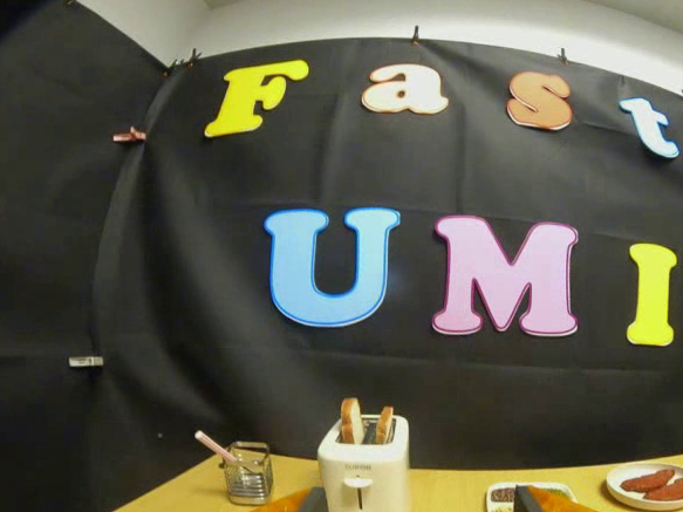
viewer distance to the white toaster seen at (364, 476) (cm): 40.1
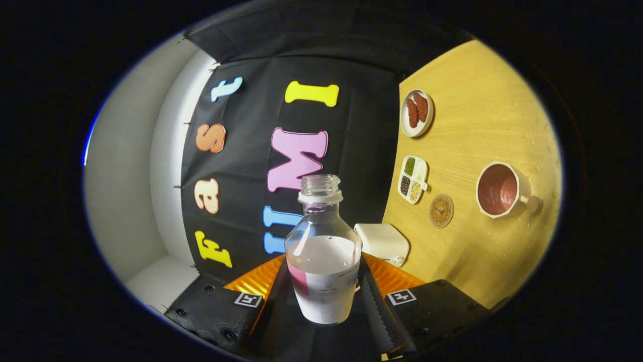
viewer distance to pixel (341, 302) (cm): 11.2
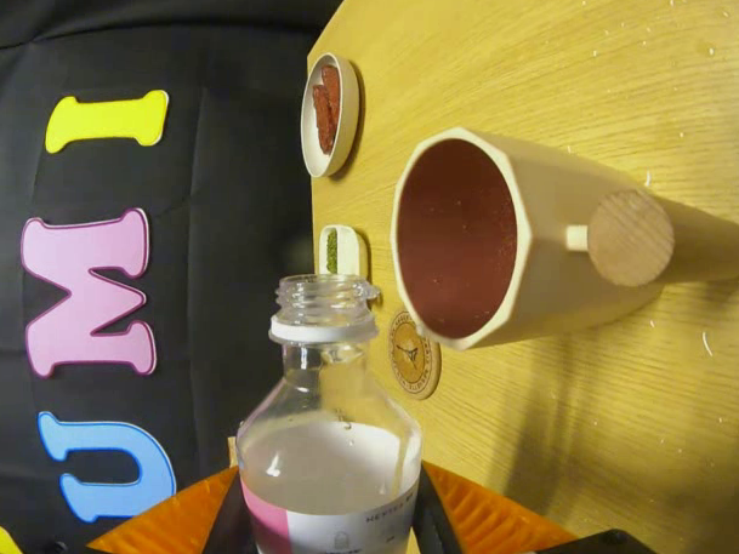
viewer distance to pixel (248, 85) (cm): 77.2
